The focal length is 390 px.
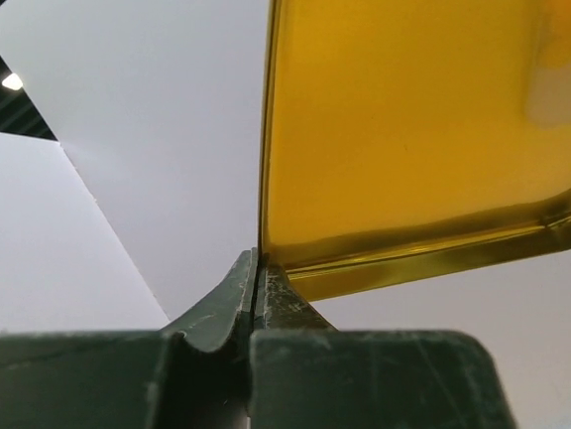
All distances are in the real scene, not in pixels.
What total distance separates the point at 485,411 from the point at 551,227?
207mm

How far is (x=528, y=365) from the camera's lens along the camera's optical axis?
652mm

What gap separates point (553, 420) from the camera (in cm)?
65.1

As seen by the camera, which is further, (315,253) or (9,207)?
(9,207)

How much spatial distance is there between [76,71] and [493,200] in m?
0.753

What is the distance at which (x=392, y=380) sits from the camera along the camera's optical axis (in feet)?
0.103

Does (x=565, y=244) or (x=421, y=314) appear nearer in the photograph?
(x=565, y=244)

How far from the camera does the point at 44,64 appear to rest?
710mm

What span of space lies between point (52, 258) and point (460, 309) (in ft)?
2.123

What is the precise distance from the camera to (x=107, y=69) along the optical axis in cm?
69.4

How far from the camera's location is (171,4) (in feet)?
2.190

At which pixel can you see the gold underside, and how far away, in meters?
(423, 111), 0.152 meters

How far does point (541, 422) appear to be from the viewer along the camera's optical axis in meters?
0.655

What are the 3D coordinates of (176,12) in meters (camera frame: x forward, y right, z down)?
(0.667, -0.189, -0.350)

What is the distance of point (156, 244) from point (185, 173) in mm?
146

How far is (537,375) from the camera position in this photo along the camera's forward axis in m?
0.651

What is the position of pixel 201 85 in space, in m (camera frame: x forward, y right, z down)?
(0.674, -0.146, -0.224)
